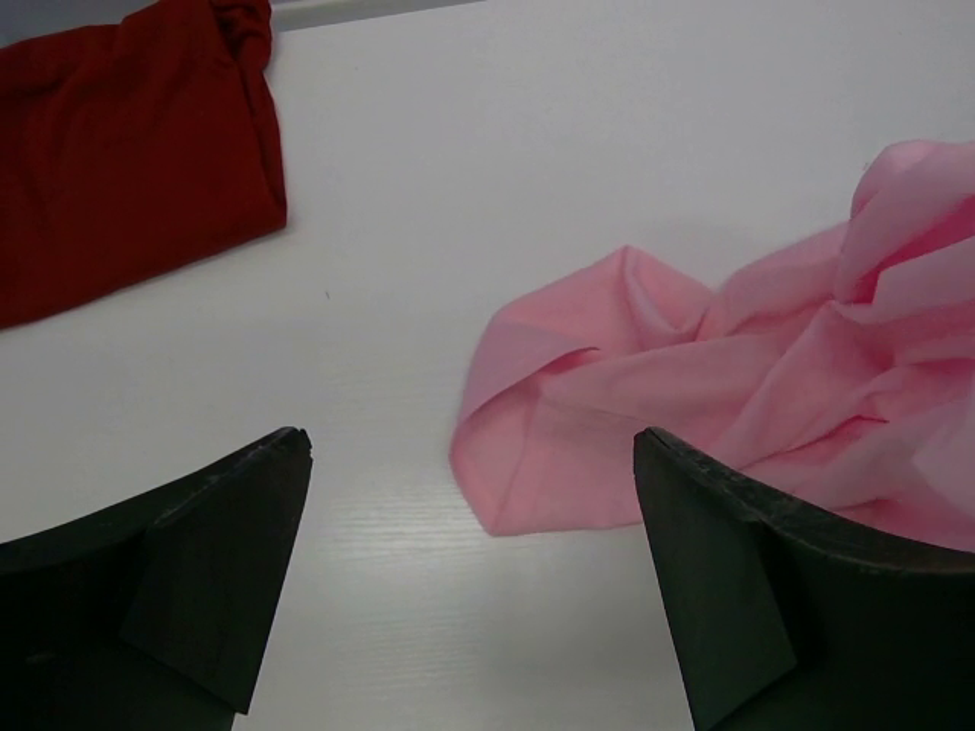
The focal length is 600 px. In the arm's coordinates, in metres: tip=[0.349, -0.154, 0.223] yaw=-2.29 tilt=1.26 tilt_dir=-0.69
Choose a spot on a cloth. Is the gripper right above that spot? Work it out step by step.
Cloth: pixel (140, 151)
Spot straight below the gripper: (520, 531)
Error right in the picture ≈ -0.266 m
Error up in the picture ≈ 0.268 m
Picture right, in the arm's axes = (cos(yaw), sin(yaw)) = (cos(-2.29), sin(-2.29)) = (-0.659, -0.752)
Picture up, in the arm's axes = (-sin(yaw), cos(yaw)) = (0.752, -0.659)
Move = error right × picture right + error up × picture up = -0.266 × (-0.659, -0.752) + 0.268 × (0.752, -0.659) = (0.377, 0.023) m
New position = tip + move = (0.349, -0.154) + (0.377, 0.023) = (0.726, -0.131) m
Length of the move = √(0.377² + 0.023²) = 0.378 m
Lined up (within 0.02 m)? 0.378 ≥ 0.02, so no
